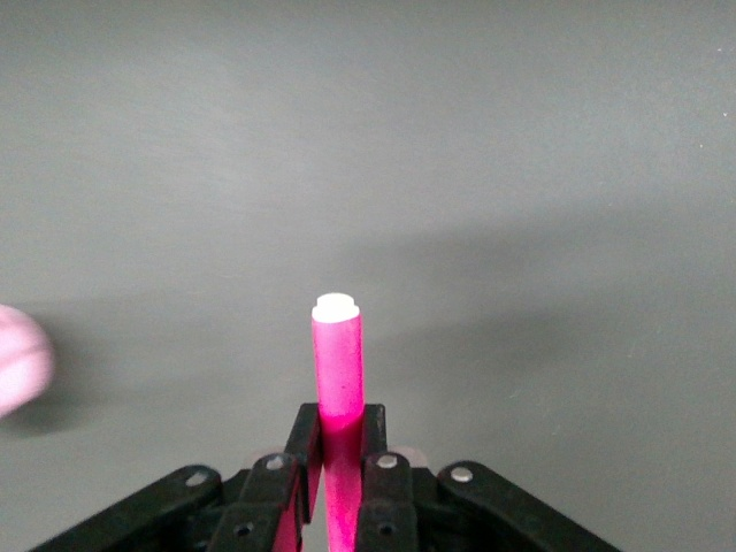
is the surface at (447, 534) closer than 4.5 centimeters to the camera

No

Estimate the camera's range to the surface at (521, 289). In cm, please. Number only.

31.3

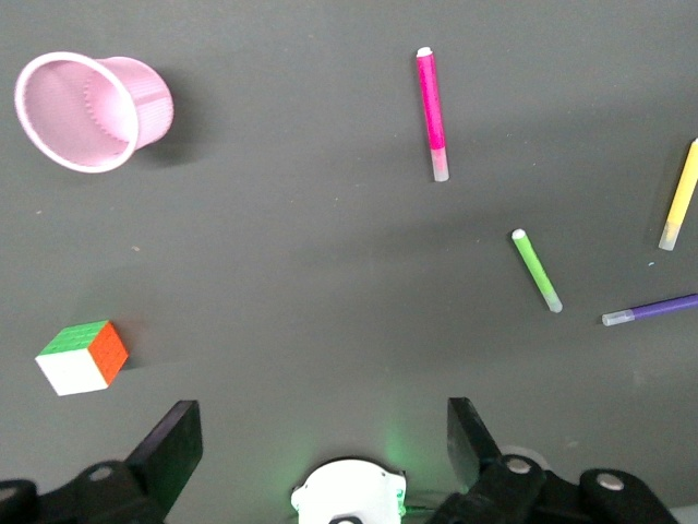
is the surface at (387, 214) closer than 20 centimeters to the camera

No

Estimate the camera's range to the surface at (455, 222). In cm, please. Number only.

48.3

